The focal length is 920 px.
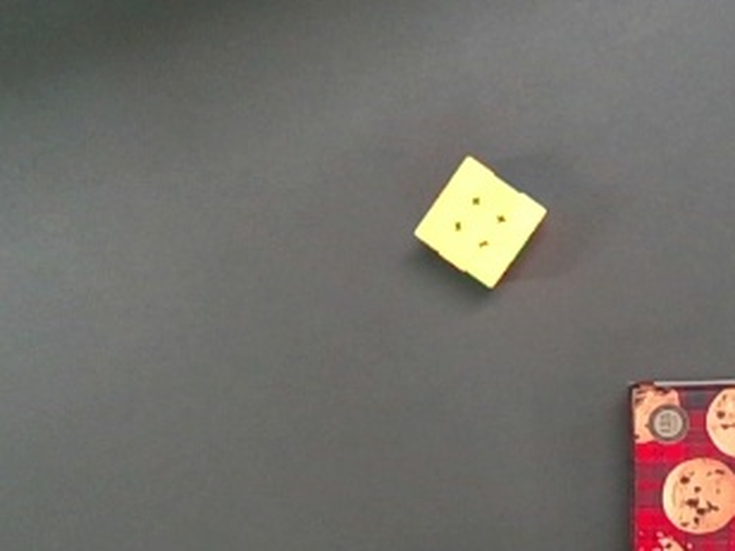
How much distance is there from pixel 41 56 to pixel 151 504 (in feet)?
0.990

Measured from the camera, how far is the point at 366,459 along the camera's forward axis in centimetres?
60.9

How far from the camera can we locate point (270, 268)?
0.613 metres

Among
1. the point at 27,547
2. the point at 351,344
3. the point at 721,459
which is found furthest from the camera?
the point at 27,547

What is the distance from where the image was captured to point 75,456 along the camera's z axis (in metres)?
0.640

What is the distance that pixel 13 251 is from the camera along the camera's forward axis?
2.098ft

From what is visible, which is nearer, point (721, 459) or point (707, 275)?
point (721, 459)

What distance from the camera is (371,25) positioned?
0.595 metres

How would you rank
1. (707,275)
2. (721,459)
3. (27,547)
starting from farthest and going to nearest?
(27,547) → (707,275) → (721,459)

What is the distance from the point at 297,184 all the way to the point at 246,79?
0.241 feet

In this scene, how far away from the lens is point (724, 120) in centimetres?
56.2

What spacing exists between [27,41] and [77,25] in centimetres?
3.5

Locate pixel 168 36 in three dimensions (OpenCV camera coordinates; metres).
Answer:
(-0.125, -0.151, 0.616)

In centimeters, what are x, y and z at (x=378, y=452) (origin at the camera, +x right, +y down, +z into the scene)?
(0.8, 11.7, 60.7)

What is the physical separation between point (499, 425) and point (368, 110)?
0.220m

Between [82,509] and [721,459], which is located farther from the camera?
[82,509]

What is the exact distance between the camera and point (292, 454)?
616mm

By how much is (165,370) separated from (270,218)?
12.4 cm

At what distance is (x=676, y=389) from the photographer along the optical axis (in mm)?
538

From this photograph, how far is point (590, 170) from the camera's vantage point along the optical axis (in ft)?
1.893

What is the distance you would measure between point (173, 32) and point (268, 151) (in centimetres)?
9.7

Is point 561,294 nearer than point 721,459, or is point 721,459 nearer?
point 721,459

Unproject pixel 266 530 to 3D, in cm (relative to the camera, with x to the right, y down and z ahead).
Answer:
(-6.7, 17.2, 62.2)
